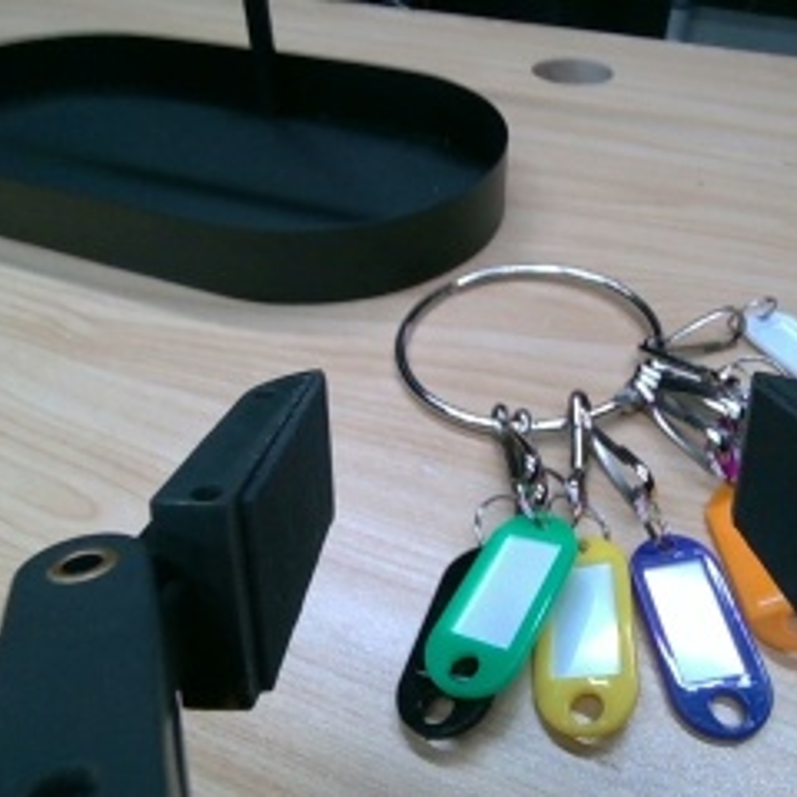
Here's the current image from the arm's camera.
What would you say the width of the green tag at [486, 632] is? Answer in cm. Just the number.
2.0

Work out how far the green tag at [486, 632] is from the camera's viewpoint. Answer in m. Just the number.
0.149

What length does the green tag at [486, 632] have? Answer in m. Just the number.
0.045

